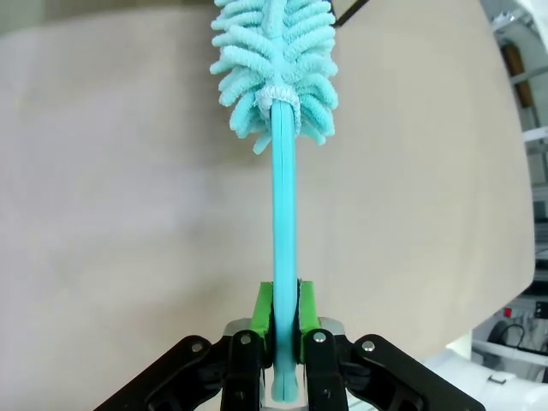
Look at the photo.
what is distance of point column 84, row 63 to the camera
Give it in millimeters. 207
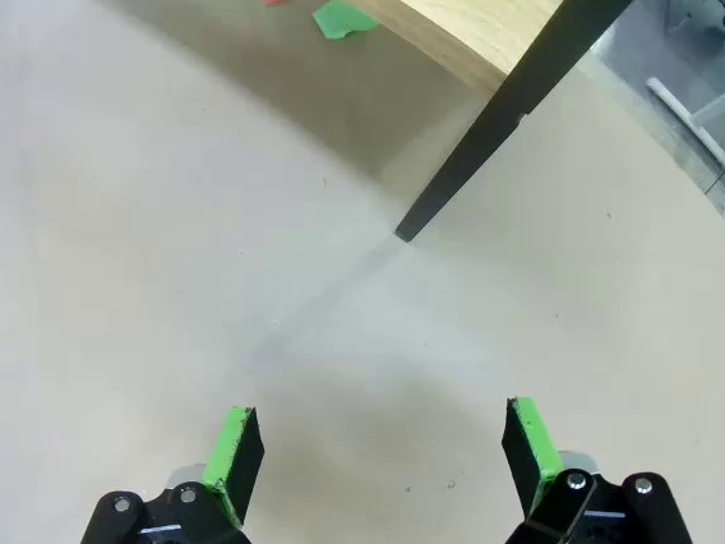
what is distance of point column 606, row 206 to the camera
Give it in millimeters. 292
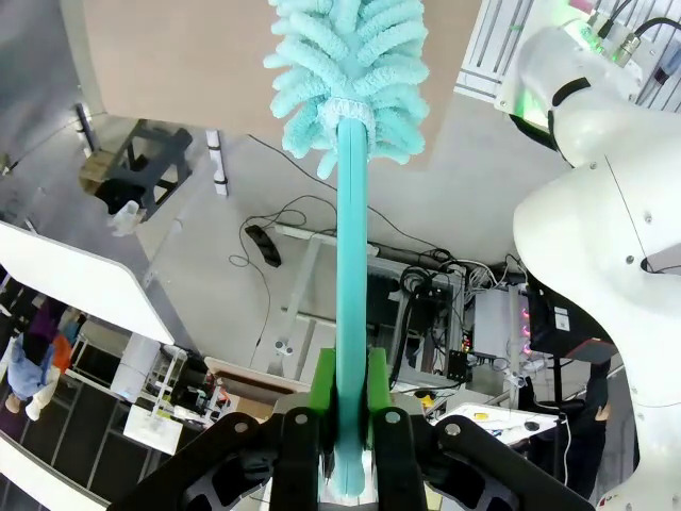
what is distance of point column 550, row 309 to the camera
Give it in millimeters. 1605
